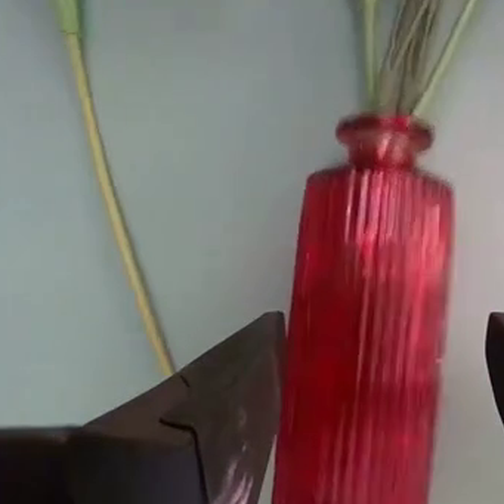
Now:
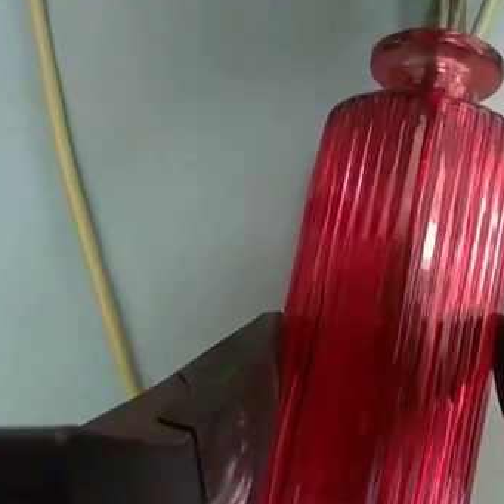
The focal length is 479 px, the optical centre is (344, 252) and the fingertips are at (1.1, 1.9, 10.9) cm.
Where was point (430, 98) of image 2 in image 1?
[377, 169]
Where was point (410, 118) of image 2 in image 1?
[364, 186]
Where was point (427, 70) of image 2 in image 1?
[374, 146]
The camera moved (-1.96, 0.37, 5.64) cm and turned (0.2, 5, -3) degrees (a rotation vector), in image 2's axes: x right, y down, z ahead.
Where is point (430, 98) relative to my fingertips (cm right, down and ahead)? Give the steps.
In image 1: (377, 169)
Lens distortion: small
Without the rotation = (377, 169) rotated by (-0.2, -5, 3) degrees = (339, 172)
Disparity in x = 339 - 430 = -91 px
Pixels from centre = 339 - 344 = -5 px
Depth = (focal length · move right - pixels from centre · move ahead) / disparity = (479 · (-1.96) - (-5) · 5.64) / (-91) = (-938.84 - (-28.2)) / (-91) = -910.64 / (-91) = 10.0 cm
Right of the camera = (x - centre x) · depth / focal length = (430 - 344) · 10.0 / 479 = 1.8 cm
Down from the camera = (y - centre y) · depth / focal length = (98 - 252) · 10.0 / 479 = -3.2 cm
From the fingertips = (right, down, depth) - fingertips = (1.8, -3.2, 10.0) - (1.1, 1.9, 10.9) = (0.7, -5.1, -0.9) cm
Between the fingers? no
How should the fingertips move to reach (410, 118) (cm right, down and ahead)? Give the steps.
In image 1: (364, 186)
Lens distortion: small
Without the rotation = (364, 186) rotated by (-0.2, -5, 3) degrees = (326, 188)
Disparity in x = 326 - 410 = -84 px
Pixels from centre = 326 - 344 = -18 px
Depth = (focal length · move right - pixels from centre · move ahead) / disparity = (479 · (-1.96) - (-18) · 5.64) / (-84) = (-938.84 - (-101.52)) / (-84) = -837.32 / (-84) = 10.0 cm
Right of the camera = (x - centre x) · depth / focal length = (410 - 344) · 10.0 / 479 = 1.4 cm
Down from the camera = (y - centre y) · depth / focal length = (118 - 252) · 10.0 / 479 = -2.8 cm
From the fingertips = (right, down, depth) - fingertips = (1.4, -2.8, 10.0) - (1.1, 1.9, 10.9) = (0.3, -4.7, -0.9) cm
Between the fingers? no
